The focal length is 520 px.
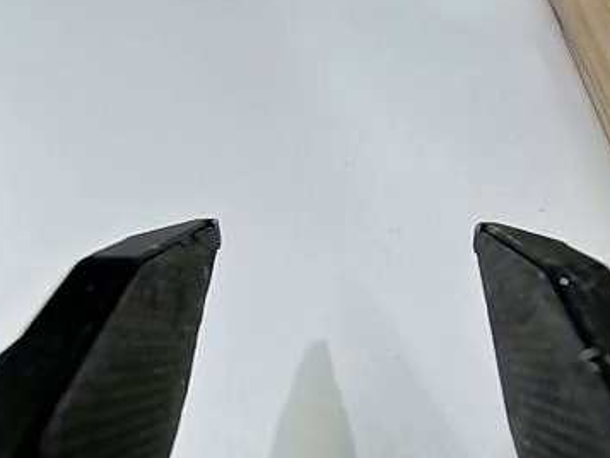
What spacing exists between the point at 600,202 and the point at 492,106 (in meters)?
0.052

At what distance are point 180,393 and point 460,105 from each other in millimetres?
139

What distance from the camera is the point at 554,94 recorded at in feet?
0.589

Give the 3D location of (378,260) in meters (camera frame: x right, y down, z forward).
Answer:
(0.021, 0.009, 0.144)

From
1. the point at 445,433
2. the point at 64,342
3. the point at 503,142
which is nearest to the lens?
the point at 64,342

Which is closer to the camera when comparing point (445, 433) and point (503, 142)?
point (445, 433)

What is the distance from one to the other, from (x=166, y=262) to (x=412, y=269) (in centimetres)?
7.8

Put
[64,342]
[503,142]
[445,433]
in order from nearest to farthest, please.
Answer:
1. [64,342]
2. [445,433]
3. [503,142]

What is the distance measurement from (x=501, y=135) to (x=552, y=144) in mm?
17

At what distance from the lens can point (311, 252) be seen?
0.148m

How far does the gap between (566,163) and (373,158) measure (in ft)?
0.205

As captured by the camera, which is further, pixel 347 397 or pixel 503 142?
pixel 503 142

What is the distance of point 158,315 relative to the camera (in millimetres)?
79

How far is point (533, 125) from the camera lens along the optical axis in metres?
0.171

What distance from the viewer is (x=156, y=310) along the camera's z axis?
0.258 feet

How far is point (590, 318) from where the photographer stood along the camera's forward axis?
0.060m

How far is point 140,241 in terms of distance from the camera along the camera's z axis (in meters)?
0.085

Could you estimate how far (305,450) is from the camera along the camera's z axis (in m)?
0.117

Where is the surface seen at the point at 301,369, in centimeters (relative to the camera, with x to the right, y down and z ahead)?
(-0.1, 3.4, 12.8)

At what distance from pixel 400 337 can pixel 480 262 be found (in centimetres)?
4.2

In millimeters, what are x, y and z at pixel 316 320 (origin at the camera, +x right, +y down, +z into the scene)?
(3, 24, 135)

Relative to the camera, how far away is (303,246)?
5.87 inches
